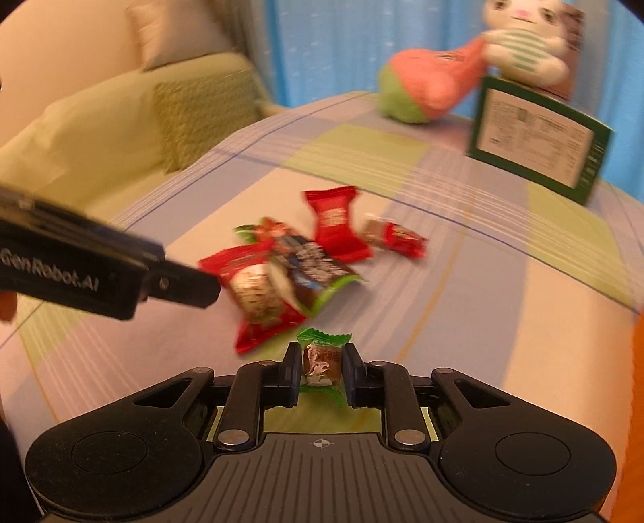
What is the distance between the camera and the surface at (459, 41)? 54.2 centimetres
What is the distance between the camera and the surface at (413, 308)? 20.3 centimetres
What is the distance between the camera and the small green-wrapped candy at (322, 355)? 13.1 centimetres
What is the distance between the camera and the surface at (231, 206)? 29.1 centimetres
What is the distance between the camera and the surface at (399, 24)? 59.0 centimetres
